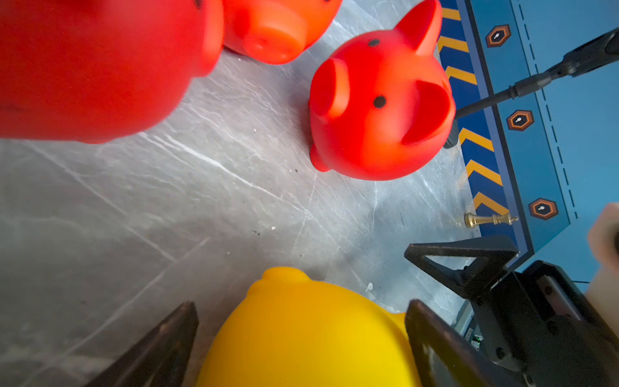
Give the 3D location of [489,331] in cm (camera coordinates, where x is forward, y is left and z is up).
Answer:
(17.7, -15.3, -10.8)

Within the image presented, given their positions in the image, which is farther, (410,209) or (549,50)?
(549,50)

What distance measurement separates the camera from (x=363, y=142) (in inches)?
5.58

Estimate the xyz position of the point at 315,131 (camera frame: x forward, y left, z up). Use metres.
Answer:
(0.169, -0.010, 0.043)

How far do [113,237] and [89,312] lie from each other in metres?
0.031

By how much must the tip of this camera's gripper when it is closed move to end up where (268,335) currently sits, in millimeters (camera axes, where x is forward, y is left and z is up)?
(-18, 12, 2)

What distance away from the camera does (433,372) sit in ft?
0.265

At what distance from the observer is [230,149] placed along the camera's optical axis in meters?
0.150

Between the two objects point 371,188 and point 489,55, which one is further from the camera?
point 489,55

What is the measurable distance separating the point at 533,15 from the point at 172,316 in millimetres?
796

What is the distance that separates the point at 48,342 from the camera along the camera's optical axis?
8.7 centimetres

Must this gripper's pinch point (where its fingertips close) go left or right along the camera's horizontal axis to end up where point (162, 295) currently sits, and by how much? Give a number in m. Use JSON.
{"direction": "left", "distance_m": 0.073}

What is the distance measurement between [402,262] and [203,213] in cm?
24.3

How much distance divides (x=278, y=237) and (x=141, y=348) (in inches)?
4.03

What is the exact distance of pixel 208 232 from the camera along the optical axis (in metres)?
0.132

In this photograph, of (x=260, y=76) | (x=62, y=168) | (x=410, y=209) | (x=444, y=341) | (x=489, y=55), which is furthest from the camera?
(x=489, y=55)

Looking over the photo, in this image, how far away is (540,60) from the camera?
47.7 centimetres

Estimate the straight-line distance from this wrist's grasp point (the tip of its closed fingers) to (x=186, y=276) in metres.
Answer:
0.070

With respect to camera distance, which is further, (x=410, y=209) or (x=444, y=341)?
(x=410, y=209)

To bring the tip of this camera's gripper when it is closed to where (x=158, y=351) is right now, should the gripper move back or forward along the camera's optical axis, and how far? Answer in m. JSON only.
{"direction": "back", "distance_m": 0.027}

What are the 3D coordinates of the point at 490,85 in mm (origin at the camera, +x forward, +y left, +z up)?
(539, -469, 244)

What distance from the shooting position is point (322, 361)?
0.071 metres

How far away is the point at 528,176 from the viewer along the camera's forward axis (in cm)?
50.6

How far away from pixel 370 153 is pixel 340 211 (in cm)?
7.9

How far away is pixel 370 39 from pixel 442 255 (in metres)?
0.170

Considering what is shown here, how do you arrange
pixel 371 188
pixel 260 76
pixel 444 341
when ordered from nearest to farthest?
pixel 444 341
pixel 260 76
pixel 371 188

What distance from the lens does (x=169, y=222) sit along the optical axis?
120 millimetres
